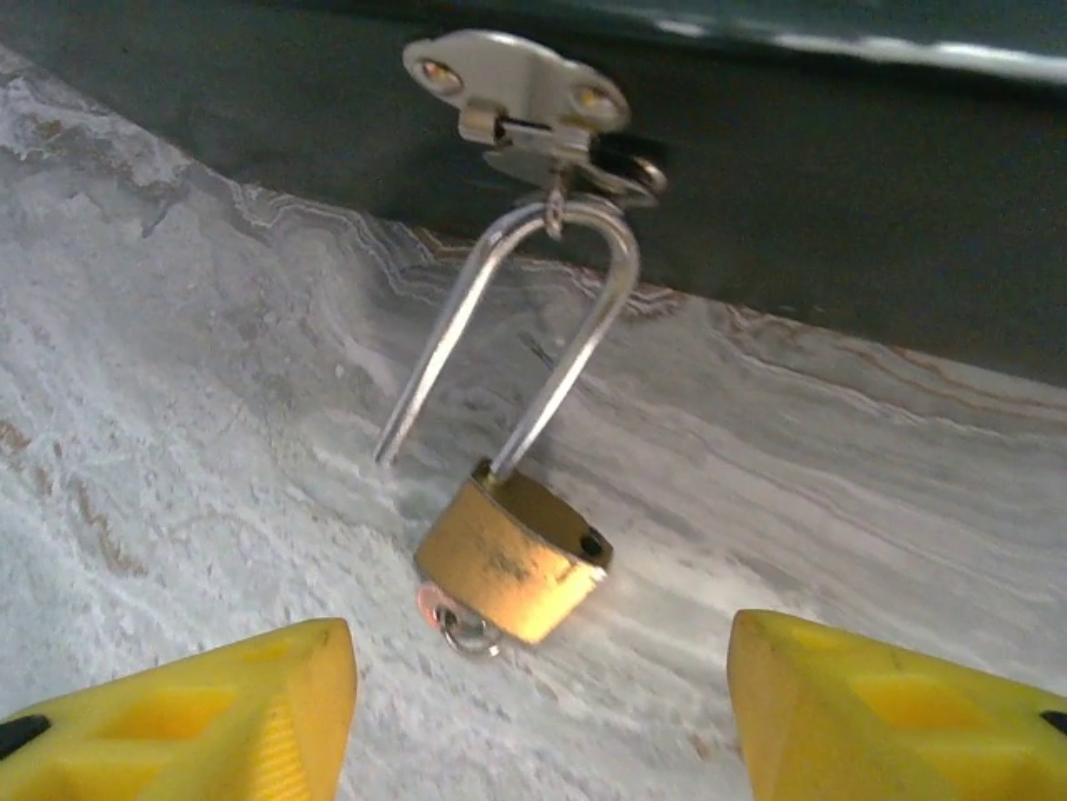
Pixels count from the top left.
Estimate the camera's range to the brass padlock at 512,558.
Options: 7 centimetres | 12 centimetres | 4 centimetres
12 centimetres

